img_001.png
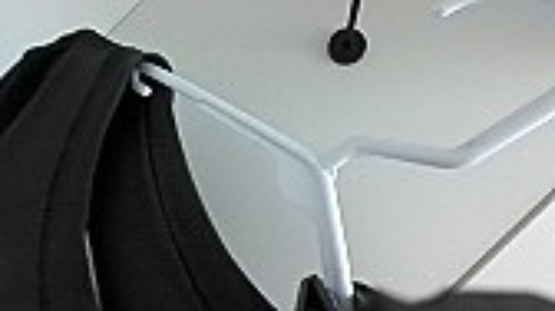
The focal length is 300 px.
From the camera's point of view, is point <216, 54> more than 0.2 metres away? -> yes
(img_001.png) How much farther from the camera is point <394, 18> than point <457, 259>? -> 0.044 metres
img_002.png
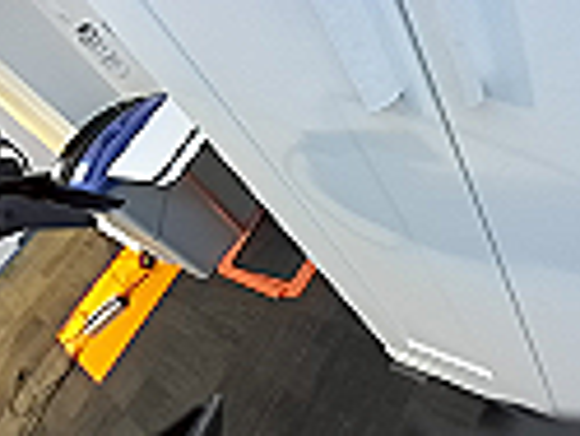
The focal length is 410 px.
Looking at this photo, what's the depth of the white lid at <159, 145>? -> 1.250 metres
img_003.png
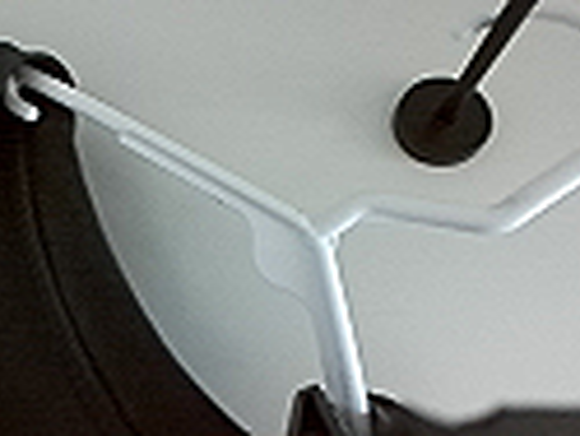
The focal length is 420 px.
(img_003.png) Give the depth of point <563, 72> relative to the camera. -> 0.198 metres
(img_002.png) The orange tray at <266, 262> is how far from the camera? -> 1.560 metres
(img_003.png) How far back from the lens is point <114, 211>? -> 0.190 metres
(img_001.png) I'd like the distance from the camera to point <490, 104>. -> 0.294 metres
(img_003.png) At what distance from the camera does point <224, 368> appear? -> 0.187 metres
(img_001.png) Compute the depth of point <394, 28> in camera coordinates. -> 0.320 metres
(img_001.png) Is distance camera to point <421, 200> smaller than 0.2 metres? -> no
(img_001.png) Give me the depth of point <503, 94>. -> 0.294 metres
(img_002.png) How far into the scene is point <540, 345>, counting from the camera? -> 0.594 metres
